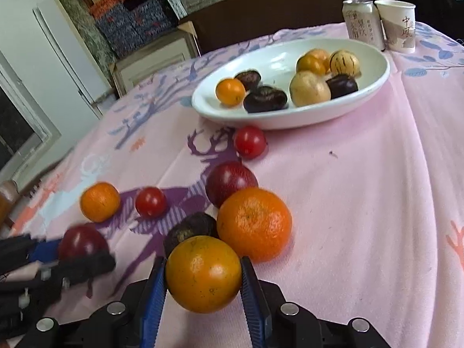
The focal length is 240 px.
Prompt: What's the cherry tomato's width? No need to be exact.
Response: 3cm

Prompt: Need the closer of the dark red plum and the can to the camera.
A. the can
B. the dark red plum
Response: B

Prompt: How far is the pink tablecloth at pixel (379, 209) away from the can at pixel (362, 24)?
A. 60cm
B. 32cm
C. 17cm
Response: B

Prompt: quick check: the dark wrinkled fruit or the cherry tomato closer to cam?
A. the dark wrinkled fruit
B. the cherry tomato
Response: A

